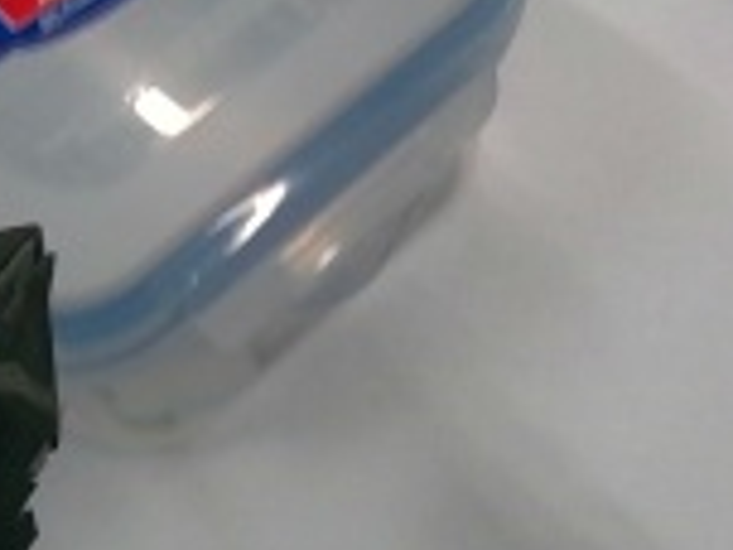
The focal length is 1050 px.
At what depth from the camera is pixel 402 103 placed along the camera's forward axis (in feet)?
0.431

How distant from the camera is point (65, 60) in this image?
0.134m

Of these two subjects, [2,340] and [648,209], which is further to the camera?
[648,209]

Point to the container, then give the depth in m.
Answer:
(84, 16), 0.138 m

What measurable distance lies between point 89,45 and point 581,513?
0.096 metres

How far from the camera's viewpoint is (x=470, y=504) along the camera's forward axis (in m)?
0.158

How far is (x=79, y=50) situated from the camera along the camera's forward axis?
0.444 feet

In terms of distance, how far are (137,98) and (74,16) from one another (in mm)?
17

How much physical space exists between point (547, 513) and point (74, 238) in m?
0.080

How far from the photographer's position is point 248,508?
0.160 meters

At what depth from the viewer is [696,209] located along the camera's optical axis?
17.9 centimetres

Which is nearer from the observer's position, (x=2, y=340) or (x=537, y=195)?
(x=2, y=340)

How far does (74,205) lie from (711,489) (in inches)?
3.94

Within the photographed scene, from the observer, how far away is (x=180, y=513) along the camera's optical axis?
16.0 centimetres

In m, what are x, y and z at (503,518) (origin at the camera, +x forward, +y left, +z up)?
(0.157, -0.020, -0.036)

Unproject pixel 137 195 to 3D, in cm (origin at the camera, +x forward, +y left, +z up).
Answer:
(12.6, 2.8, 1.0)

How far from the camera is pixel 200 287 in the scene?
12.3cm

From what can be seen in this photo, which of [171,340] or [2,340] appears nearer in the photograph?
[2,340]
